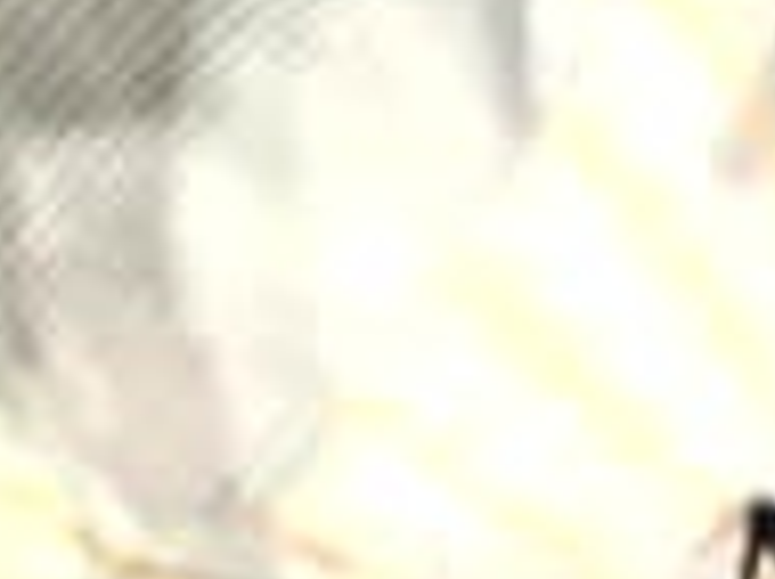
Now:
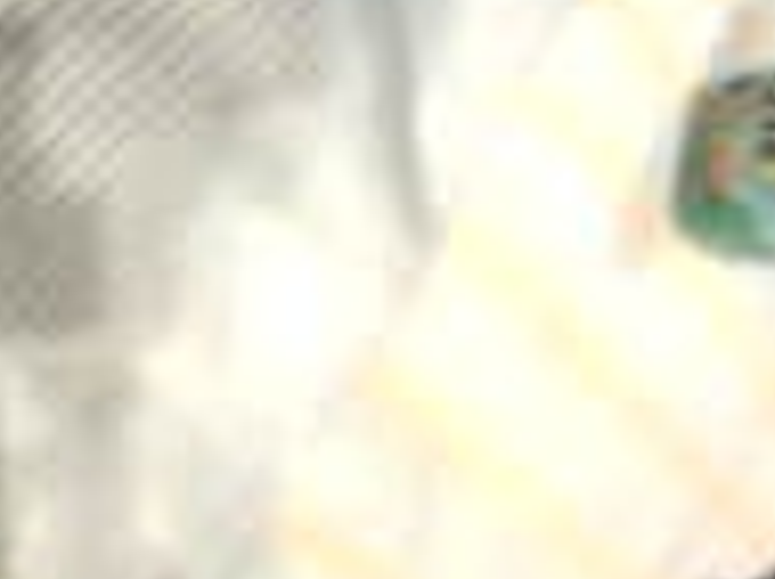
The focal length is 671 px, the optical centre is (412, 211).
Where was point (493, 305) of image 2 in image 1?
[590, 193]
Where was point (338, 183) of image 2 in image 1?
[434, 55]
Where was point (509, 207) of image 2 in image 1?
[619, 89]
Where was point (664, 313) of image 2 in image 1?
[764, 217]
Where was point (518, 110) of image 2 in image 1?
out of view
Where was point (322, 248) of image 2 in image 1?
[412, 126]
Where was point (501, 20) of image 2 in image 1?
out of view
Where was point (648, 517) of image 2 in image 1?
[711, 418]
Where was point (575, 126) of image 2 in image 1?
[700, 5]
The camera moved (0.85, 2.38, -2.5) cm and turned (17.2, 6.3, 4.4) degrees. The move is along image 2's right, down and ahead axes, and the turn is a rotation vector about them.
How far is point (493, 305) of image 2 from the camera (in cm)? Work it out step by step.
Same point in image 1: (590, 193)
Lens distortion: small
With the camera's turn undone = (590, 193) rotated by (-17.2, -6.3, -4.4) degrees = (523, 386)
Disparity in y = 386 − 305 = 81 px
Pixels from centre = 386 − 211 = 175 px
Depth = (focal length × move down − pixels from centre × move ahead) / disparity = (671 × 2.38 − 175 × (-2.5)) / 81 = (1596.98 − (-437.5)) / 81 = 2034.48 / 81 = 25.1 cm
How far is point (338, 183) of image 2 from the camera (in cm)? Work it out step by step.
Same point in image 1: (434, 55)
Lens distortion: small
With the camera's turn undone = (434, 55) rotated by (-17.2, -6.3, -4.4) degrees = (356, 261)
Disparity in y = 261 − 183 = 78 px
Pixels from centre = 261 − 211 = 50 px
Depth = (focal length × move down − pixels from centre × move ahead) / disparity = (671 × 2.38 − 50 × (-2.5)) / 78 = (1596.98 − (-125)) / 78 = 1721.98 / 78 = 22.1 cm
